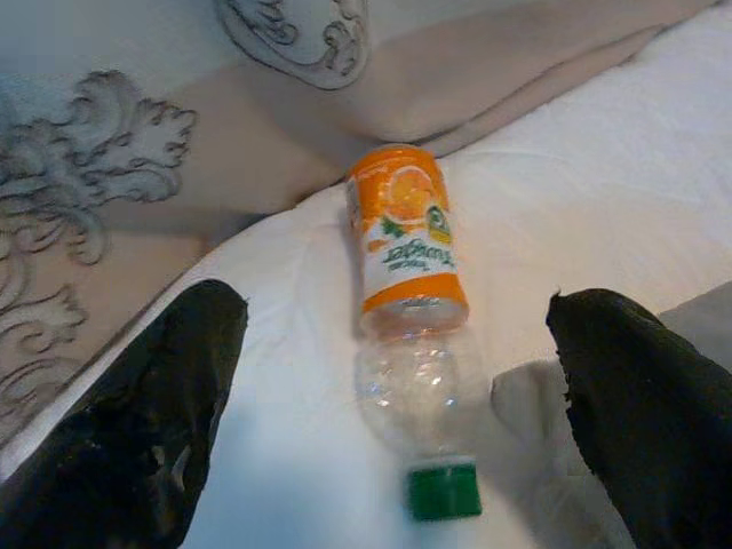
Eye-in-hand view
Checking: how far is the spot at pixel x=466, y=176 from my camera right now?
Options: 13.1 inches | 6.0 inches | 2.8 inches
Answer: 13.1 inches
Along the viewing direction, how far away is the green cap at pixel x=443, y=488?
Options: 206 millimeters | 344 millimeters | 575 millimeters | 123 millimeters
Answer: 206 millimeters
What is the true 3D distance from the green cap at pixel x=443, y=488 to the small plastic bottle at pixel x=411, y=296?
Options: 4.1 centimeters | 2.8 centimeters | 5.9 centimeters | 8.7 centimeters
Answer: 8.7 centimeters
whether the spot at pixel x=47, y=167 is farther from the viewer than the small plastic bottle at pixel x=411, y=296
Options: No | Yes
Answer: No
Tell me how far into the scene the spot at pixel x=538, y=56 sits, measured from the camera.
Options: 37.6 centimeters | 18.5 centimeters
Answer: 37.6 centimeters
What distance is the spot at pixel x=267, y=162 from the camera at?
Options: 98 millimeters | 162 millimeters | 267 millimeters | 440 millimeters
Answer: 267 millimeters
